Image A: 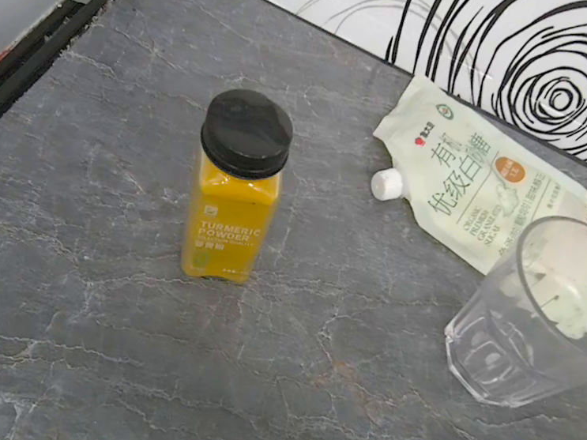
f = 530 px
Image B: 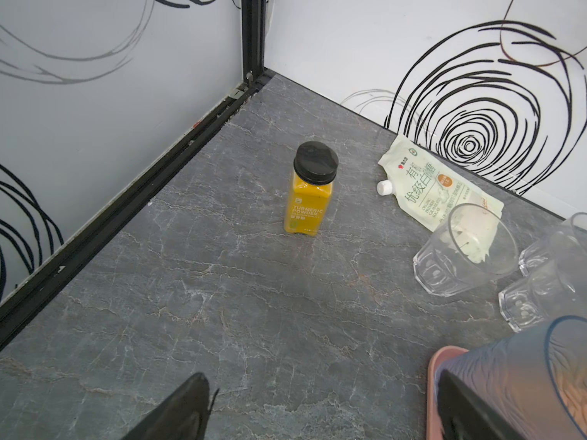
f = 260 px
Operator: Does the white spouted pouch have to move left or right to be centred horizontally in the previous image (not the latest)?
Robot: left
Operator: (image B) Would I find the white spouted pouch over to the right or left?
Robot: right
